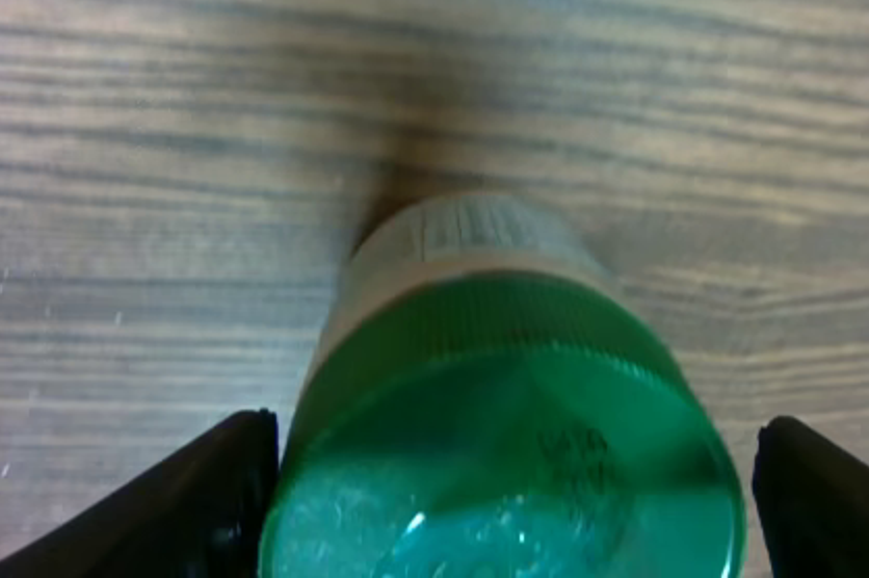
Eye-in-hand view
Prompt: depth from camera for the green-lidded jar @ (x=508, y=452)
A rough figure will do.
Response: about 0.07 m

